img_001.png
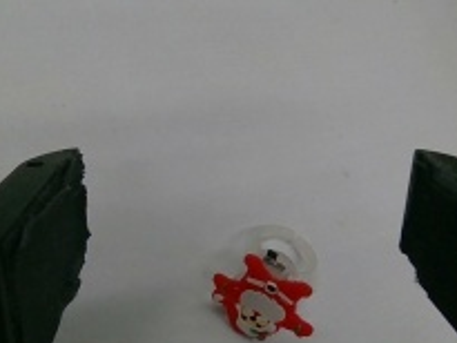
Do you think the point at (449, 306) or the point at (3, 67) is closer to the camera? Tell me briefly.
The point at (449, 306), it seems.
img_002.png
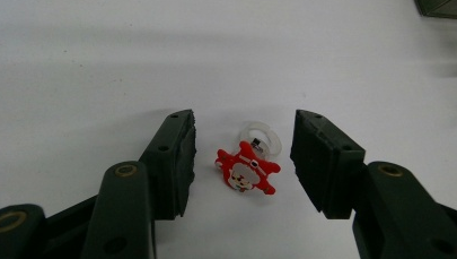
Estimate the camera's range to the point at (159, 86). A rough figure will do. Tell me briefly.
Roughly 5 in.
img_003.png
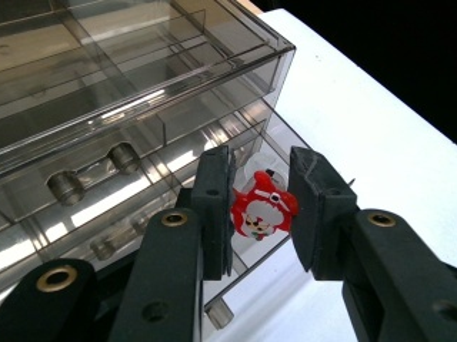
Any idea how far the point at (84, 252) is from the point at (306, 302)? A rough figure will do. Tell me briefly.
Just about 5 in.
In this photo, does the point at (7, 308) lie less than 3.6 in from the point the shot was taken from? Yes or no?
Yes
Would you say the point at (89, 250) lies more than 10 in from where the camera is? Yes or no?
No
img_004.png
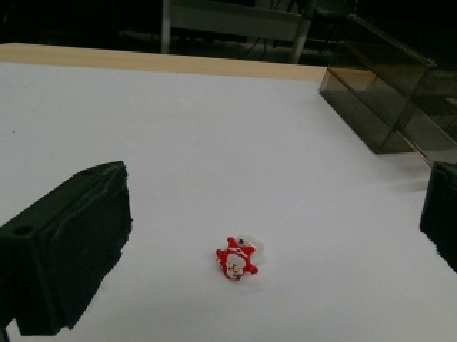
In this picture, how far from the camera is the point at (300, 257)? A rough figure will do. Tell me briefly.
Approximately 9 in.
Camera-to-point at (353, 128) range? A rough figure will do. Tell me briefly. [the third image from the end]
6 in, roughly.
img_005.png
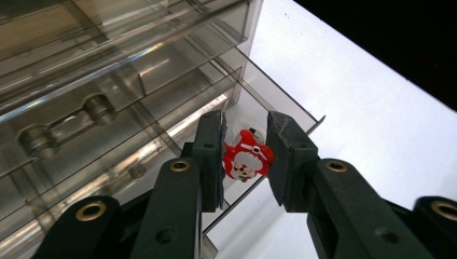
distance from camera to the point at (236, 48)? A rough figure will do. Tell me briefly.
Approximately 6 in.
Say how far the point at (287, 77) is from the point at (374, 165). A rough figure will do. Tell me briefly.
They're about 4 in apart.
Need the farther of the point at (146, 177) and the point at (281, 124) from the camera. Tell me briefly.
Probably the point at (146, 177).
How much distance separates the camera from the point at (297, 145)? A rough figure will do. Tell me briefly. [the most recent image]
The camera is 3 in from the point at (297, 145).
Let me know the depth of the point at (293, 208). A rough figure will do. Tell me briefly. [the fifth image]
Maybe 3 in.
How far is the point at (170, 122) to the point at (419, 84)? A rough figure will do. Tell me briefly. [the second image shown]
I'd say 8 in.
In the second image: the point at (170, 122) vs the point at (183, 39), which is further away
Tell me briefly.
Farther: the point at (183, 39)
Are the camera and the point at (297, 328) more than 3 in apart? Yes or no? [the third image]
Yes
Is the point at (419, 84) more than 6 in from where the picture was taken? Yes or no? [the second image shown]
Yes
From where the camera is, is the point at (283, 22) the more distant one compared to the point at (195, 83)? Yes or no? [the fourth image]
Yes
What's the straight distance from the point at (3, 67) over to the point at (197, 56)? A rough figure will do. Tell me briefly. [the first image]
They're about 3 in apart.
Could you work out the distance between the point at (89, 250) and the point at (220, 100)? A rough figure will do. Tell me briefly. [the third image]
Somewhere around 5 in.
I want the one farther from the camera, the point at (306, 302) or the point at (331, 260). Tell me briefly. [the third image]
The point at (306, 302) is further away.
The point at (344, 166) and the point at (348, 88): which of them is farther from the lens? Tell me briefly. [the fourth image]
The point at (348, 88) is deeper.
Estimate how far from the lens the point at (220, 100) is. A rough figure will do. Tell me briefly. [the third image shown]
It's 6 in away.
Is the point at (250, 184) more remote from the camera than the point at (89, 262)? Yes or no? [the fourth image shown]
Yes
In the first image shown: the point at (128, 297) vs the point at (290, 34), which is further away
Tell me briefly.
the point at (290, 34)
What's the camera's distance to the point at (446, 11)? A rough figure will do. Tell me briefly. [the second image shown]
8 in.
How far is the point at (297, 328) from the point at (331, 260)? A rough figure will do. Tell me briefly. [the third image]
Just about 5 in.
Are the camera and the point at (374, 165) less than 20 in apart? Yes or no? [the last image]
Yes
